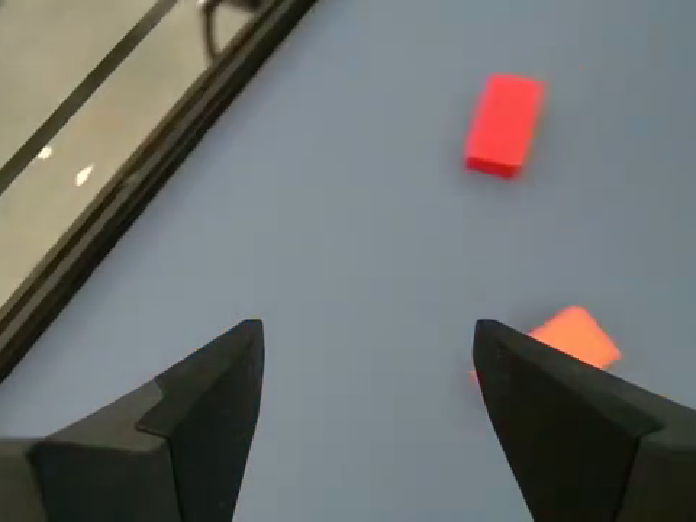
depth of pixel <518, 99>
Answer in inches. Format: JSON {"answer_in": 11}
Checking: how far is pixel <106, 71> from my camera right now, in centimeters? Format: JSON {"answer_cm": 149}
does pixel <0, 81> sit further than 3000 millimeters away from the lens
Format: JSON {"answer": false}
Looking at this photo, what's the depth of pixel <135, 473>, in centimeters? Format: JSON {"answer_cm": 5}
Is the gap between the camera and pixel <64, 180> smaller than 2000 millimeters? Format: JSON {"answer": true}
